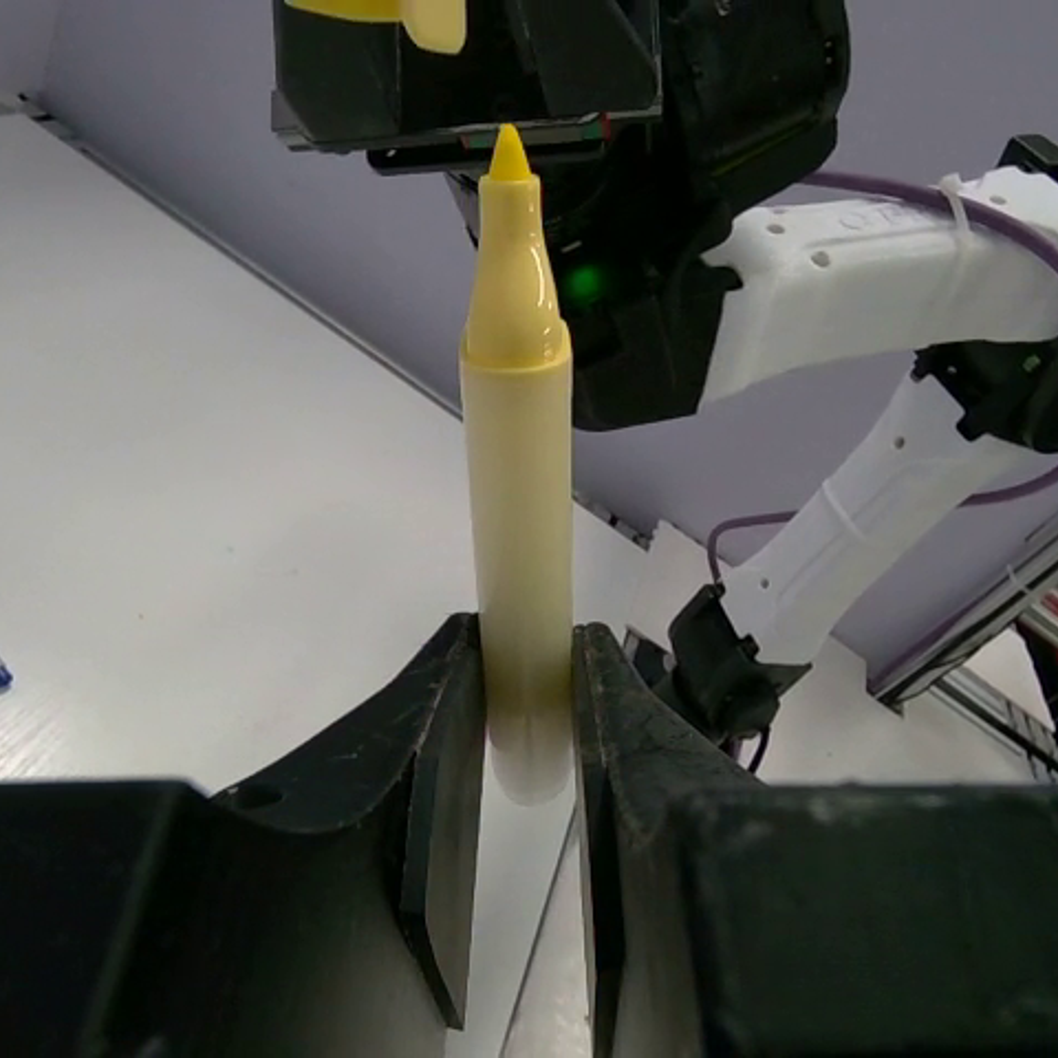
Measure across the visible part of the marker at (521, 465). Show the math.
Physical size ≈ 1.4 cm
Endpoints: (470, 465), (569, 465)
Size in the image = 569 − 470 = 99 px
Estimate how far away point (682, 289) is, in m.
0.289
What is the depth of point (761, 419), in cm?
81.3
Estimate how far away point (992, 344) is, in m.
0.411
